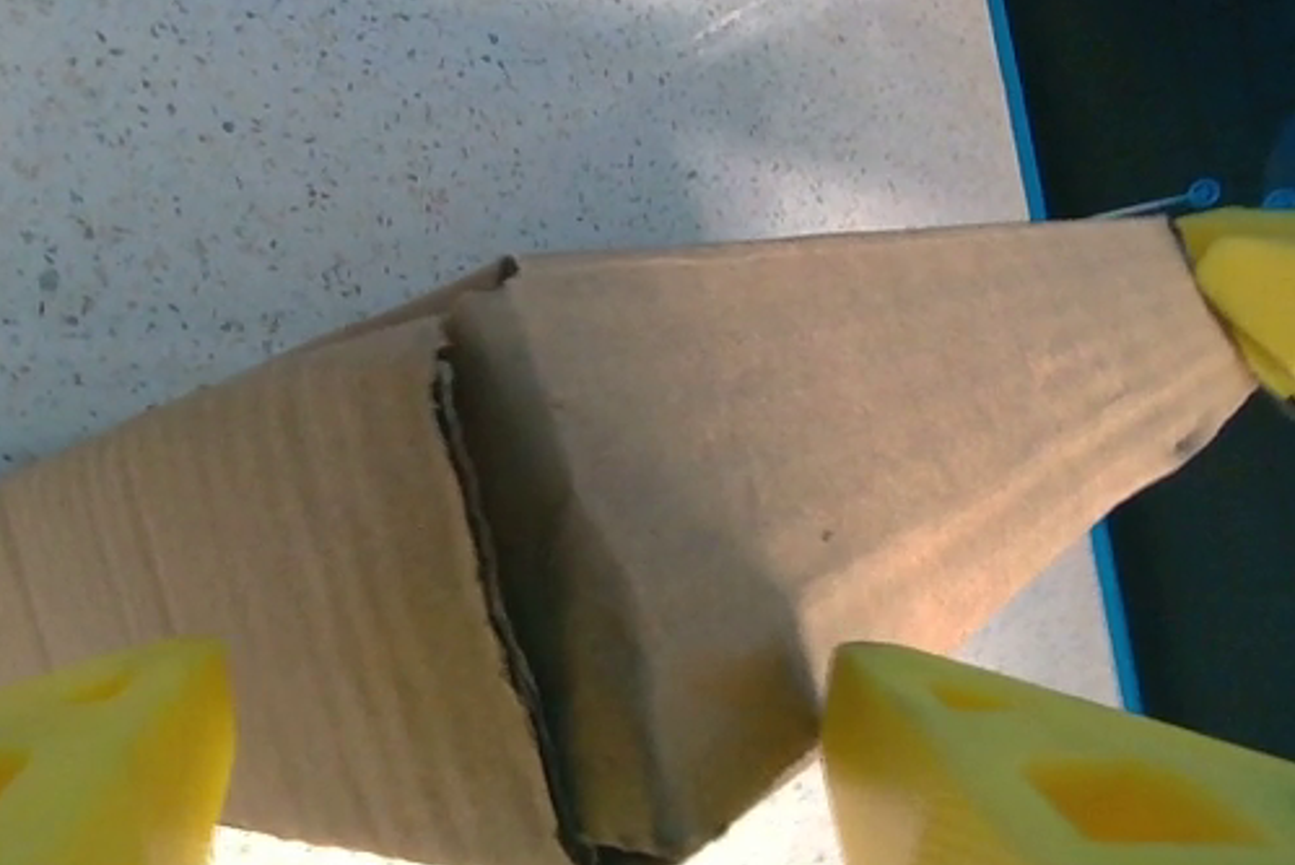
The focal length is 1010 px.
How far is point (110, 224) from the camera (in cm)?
22.9
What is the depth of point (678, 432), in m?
0.10
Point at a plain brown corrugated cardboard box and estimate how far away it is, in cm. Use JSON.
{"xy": [530, 544], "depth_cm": 8.6}
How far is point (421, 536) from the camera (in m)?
0.09
